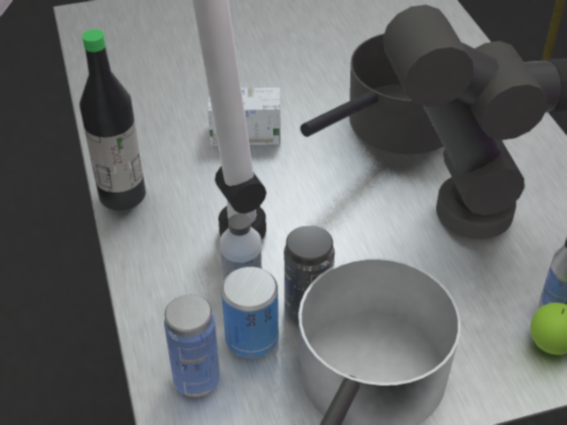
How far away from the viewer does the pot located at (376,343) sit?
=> 1.20 meters
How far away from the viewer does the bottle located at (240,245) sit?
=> 1.20 meters
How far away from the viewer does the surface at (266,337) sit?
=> 1.17 meters
